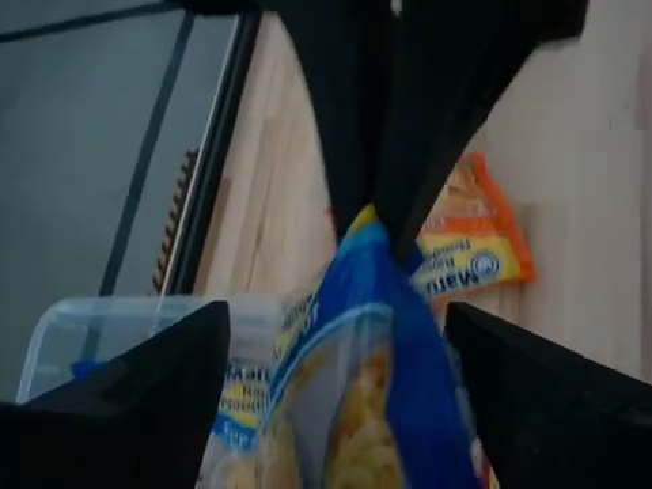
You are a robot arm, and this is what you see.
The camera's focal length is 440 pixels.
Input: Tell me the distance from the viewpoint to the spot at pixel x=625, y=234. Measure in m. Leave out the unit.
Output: 0.337
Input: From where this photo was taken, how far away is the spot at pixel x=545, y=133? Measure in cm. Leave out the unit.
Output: 38.0
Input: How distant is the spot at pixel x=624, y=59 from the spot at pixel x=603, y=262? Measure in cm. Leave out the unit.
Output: 17.8
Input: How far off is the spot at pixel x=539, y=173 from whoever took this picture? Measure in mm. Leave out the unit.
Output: 371
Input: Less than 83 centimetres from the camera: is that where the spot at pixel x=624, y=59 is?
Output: yes
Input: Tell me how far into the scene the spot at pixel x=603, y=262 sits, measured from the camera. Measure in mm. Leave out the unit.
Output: 336
